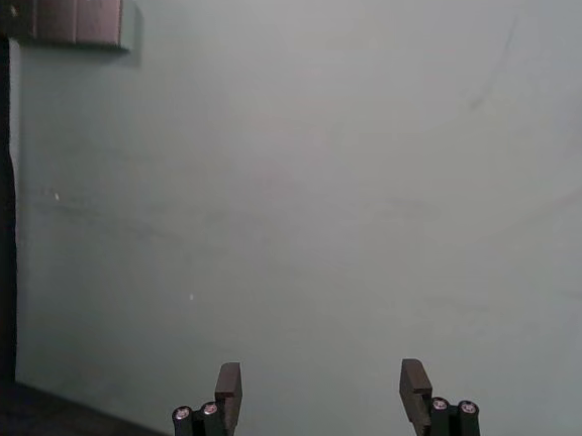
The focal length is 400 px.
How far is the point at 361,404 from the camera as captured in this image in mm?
687

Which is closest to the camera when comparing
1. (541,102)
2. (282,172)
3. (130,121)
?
(541,102)

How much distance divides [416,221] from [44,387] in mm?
866

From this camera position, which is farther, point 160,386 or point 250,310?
point 160,386

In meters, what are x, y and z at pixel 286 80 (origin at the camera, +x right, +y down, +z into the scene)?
(-0.007, -0.225, 0.655)

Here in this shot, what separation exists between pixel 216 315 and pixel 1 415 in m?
0.359

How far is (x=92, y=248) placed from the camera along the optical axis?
79.5 cm

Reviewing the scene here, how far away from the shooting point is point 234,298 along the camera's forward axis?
727 mm

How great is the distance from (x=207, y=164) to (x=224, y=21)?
0.239m

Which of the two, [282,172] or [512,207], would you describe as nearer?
[512,207]

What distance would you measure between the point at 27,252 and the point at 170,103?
18.08 inches

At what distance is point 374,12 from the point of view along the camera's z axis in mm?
606

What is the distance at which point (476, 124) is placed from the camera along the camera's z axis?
0.585 metres

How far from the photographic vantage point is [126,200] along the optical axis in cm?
76.2

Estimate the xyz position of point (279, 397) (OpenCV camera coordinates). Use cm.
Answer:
(-2.2, 33.3, 72.8)

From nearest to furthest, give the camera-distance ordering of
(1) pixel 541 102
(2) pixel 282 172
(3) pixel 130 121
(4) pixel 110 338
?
1. (1) pixel 541 102
2. (2) pixel 282 172
3. (3) pixel 130 121
4. (4) pixel 110 338

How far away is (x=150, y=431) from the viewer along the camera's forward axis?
17.49 inches

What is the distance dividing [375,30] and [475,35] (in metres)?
0.143

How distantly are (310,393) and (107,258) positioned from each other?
471 mm

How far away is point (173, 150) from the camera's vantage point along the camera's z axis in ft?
2.377

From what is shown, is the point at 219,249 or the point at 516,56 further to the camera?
the point at 219,249

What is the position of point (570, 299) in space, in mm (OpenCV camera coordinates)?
(411, 120, 575)

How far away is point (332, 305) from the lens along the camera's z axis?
0.680m
